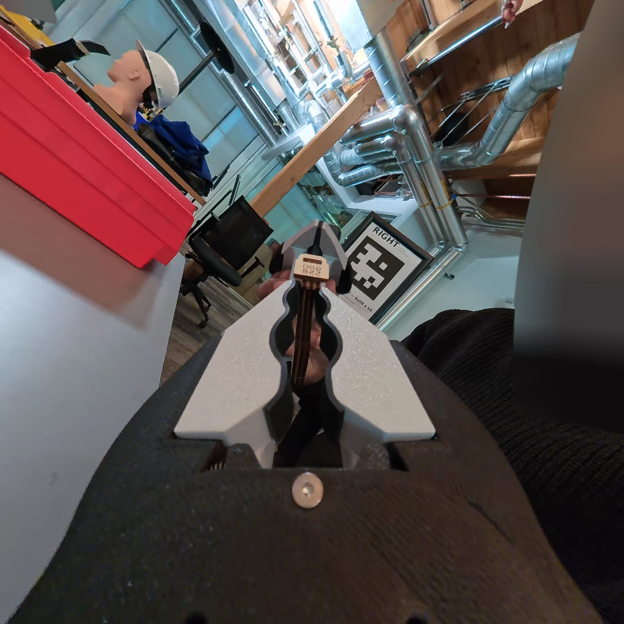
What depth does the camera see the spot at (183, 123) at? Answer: 1.3 m
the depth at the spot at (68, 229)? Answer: 0.3 m
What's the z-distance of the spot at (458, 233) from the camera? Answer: 2.9 m
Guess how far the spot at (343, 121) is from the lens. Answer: 2.7 m
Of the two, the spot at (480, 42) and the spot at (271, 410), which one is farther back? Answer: The spot at (480, 42)
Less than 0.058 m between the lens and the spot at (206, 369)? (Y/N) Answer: N
